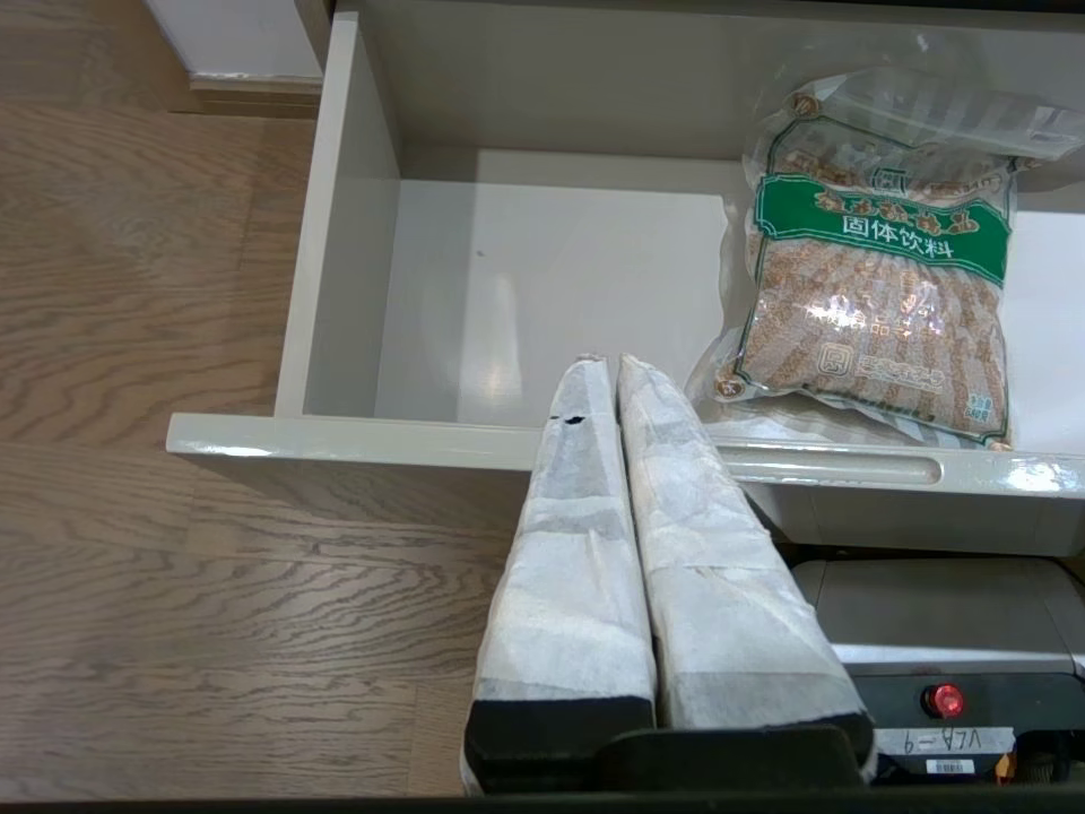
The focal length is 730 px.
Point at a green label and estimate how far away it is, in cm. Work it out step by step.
Position in the image: (956, 239)
Endpoints: (757, 195), (1006, 246)
Apparent span = √((1006 − 757)² + (246 − 195)²) = 254 px
Physical span ≈ 18.9 cm
Distance = focal length × physical span ÷ apparent span = 730 × 18.9 ÷ 254 = 54.3 cm
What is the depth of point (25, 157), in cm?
105.0
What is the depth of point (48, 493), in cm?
92.9
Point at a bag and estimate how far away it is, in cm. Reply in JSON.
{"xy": [886, 162], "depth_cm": 56.1}
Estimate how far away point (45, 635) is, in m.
0.89
